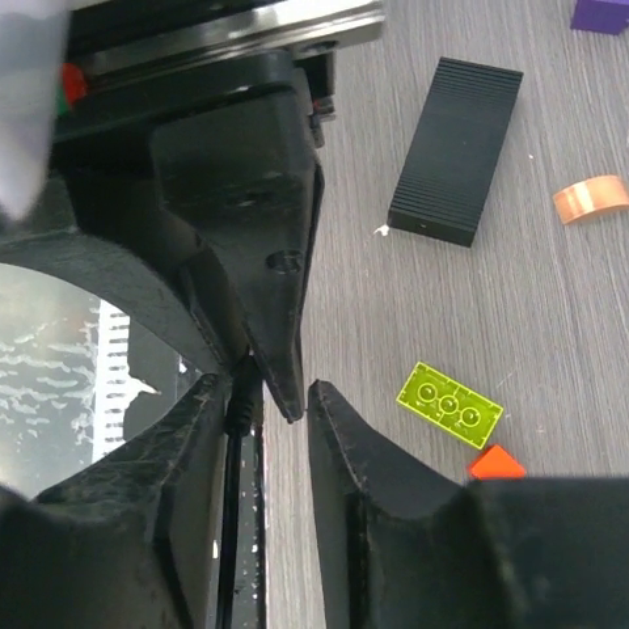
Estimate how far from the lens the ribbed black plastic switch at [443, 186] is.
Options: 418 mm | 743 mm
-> 418 mm
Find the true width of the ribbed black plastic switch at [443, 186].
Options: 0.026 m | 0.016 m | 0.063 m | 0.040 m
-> 0.063 m
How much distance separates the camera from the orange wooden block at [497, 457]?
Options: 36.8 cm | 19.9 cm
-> 36.8 cm
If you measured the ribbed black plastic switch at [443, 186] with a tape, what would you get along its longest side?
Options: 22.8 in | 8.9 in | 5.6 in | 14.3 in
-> 5.6 in
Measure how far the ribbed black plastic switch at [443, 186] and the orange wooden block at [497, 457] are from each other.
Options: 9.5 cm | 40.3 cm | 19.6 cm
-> 19.6 cm
